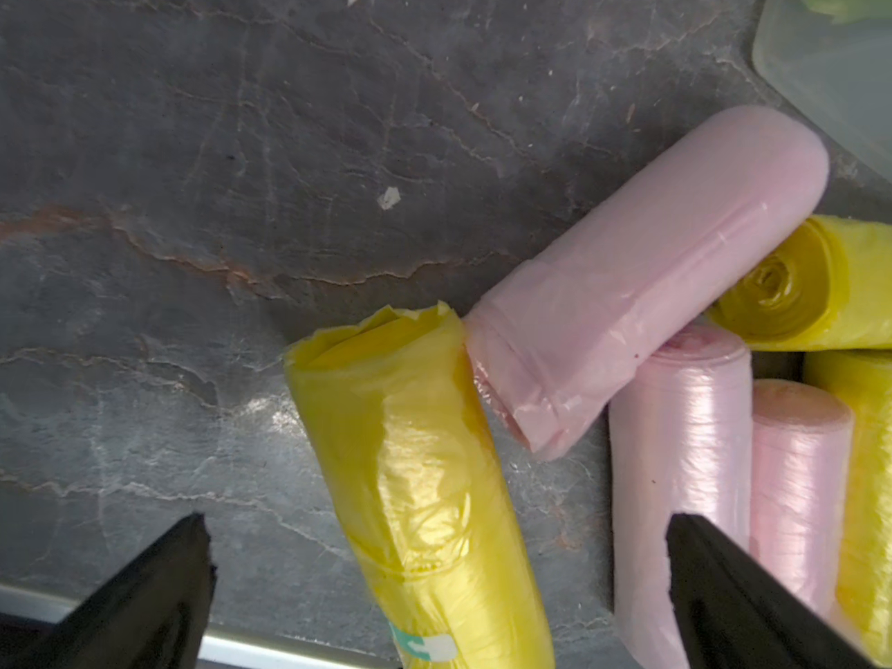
- finger alignment to the pink roll at (586, 309): 4.4 cm to the right and 2.1 cm up
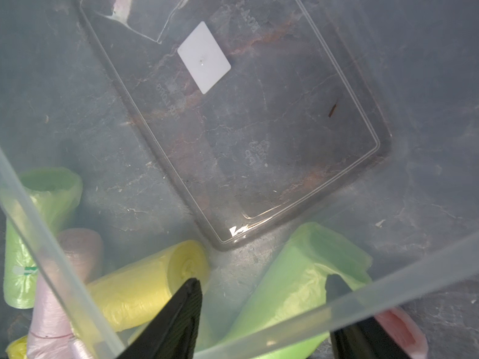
- finger alignment to the pink roll at (47, 321): 21.9 cm to the left and 12.7 cm down
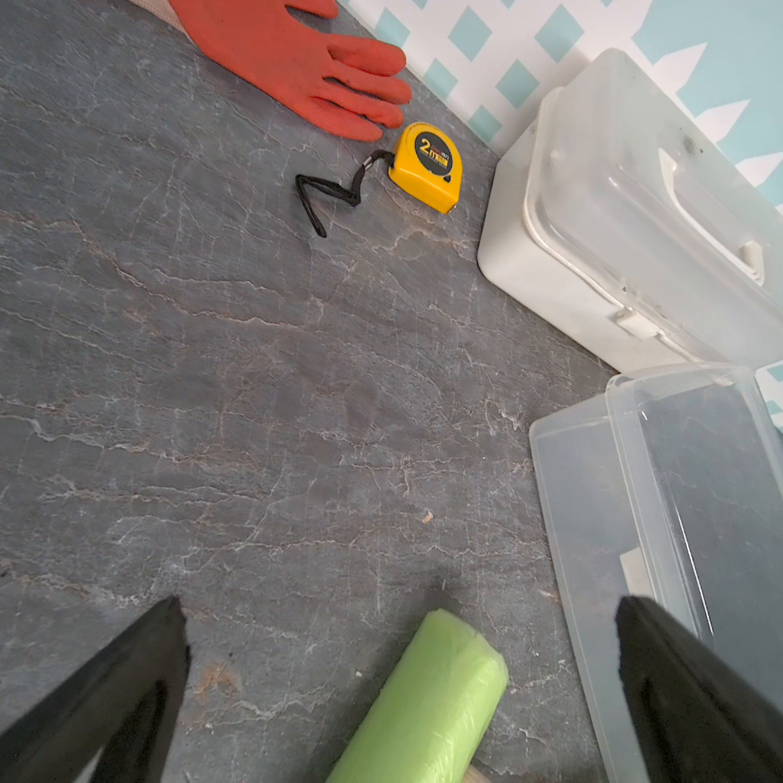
- finger alignment to the orange glove: 10.2 cm to the left and 15.1 cm up
